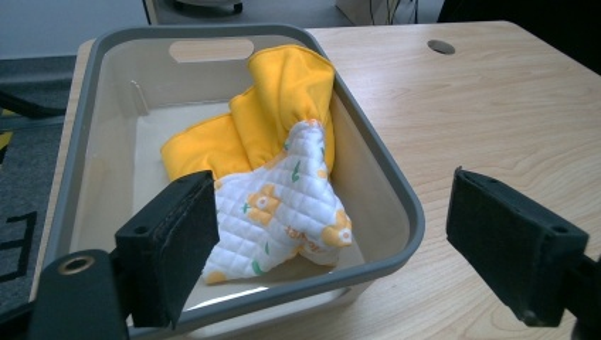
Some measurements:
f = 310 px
> Which one's further back, the bundled cloth at (279,163) or the grey plastic bin at (396,191)? Return JSON.
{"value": "bundled cloth"}
> The point at (581,308) closer than the point at (94,220)? Return JSON.
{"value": true}
> the point at (322,264) or the point at (192,189) nearer to camera
Return JSON.
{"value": "point at (192,189)"}
> What's the depth of the point at (420,220) in this frame (centimeters)? Return JSON.
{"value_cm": 17.7}
> Depth reading at the point at (421,14) (centimeters)? Return JSON.
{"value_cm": 156.6}
> distance camera the point at (63,112)
[centimeters] Return JSON.
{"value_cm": 115.5}
> Between the grey plastic bin at (396,191) and the bundled cloth at (279,163), what's the distance (centimeters)? Return JSON.
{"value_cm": 8.7}
